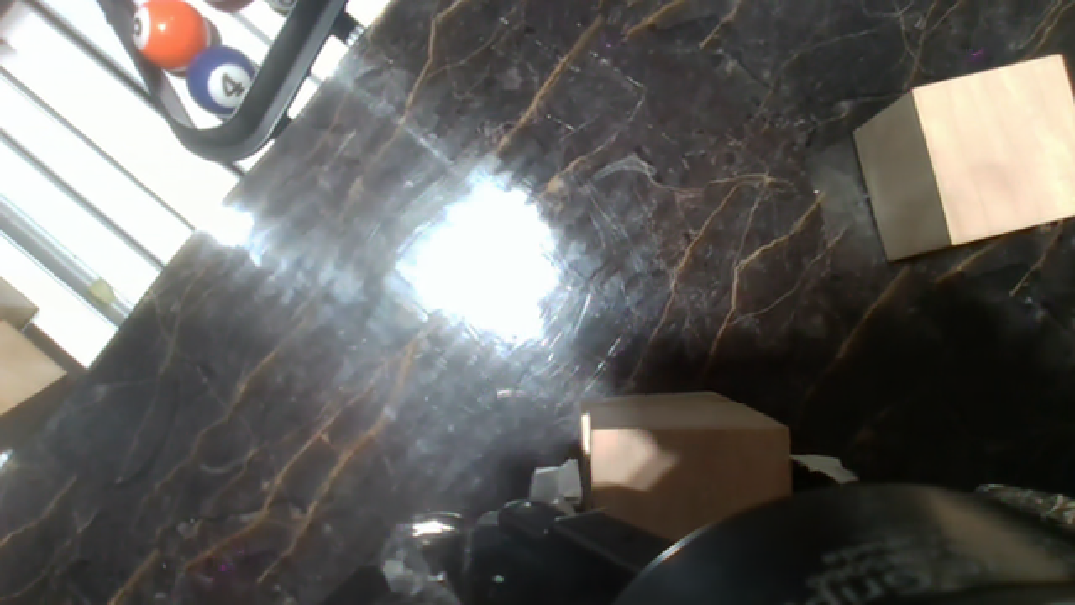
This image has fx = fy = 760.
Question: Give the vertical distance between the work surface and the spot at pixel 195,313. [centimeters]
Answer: 0.0

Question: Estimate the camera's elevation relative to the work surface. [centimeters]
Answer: 28.4

